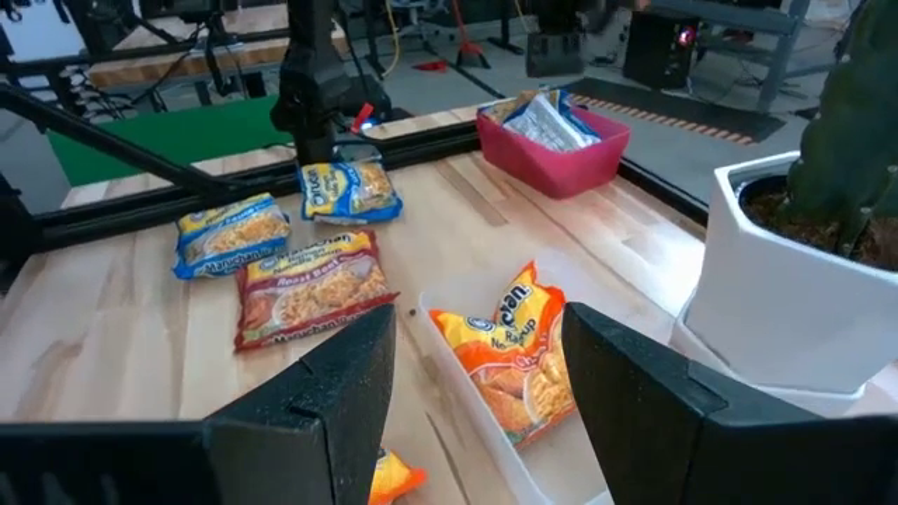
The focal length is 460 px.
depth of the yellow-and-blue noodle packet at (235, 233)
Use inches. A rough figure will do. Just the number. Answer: 19
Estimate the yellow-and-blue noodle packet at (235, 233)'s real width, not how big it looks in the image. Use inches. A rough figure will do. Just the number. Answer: 5
